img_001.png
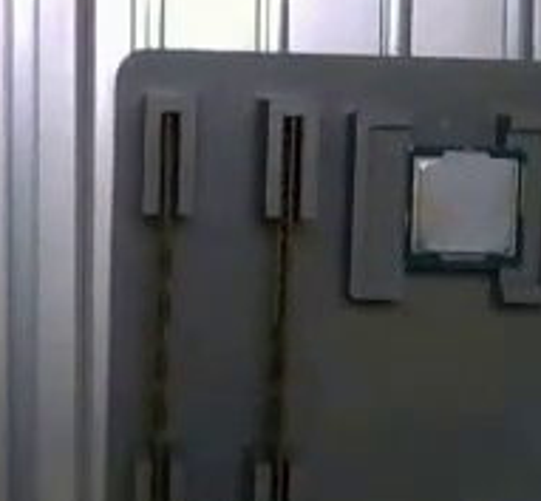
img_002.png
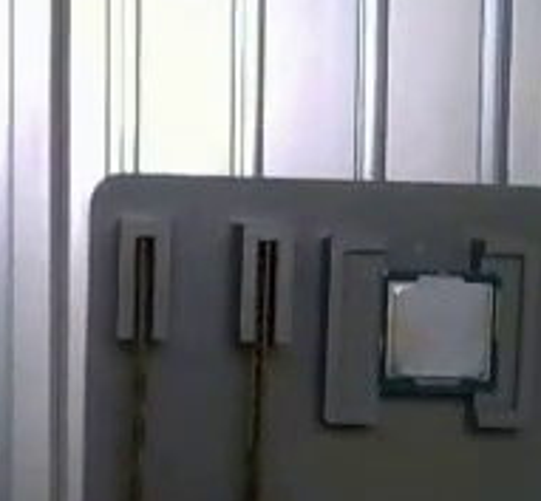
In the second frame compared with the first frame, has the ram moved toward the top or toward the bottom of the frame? Toward the bottom.
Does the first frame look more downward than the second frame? Yes.
